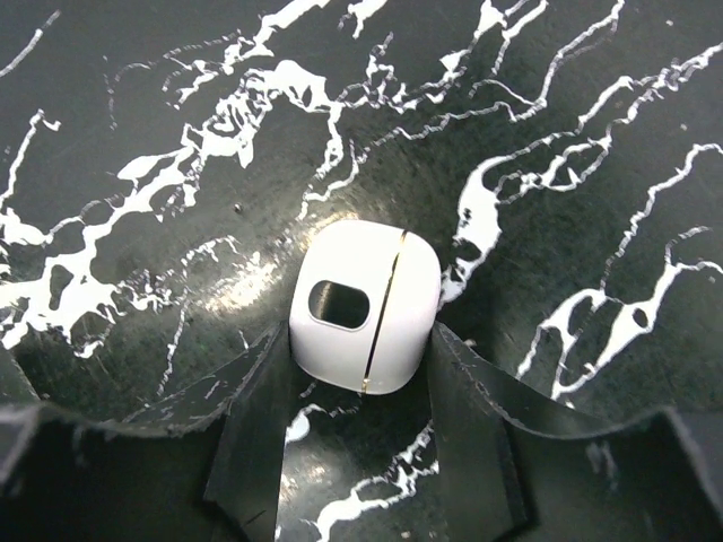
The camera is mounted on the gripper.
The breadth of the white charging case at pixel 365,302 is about 4.3 cm.
